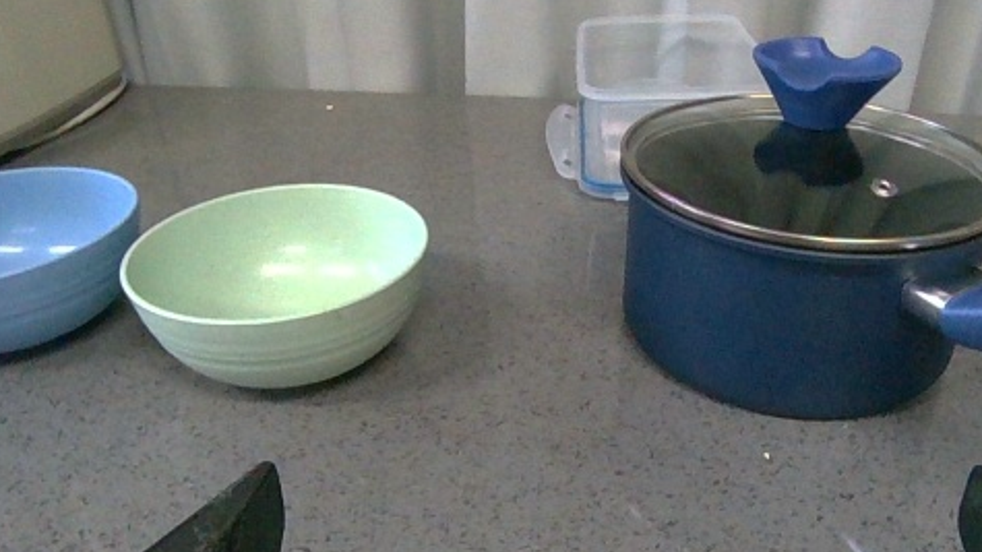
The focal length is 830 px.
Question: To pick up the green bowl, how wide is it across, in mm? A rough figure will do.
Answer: The real width of the green bowl is roughly 123 millimetres.

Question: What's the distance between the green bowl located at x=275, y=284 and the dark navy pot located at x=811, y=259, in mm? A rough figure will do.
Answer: The green bowl and the dark navy pot sit about 264 millimetres from each other.

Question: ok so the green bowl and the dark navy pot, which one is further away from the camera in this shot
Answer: Measured from the camera, the farther of the green bowl and the dark navy pot is the green bowl.

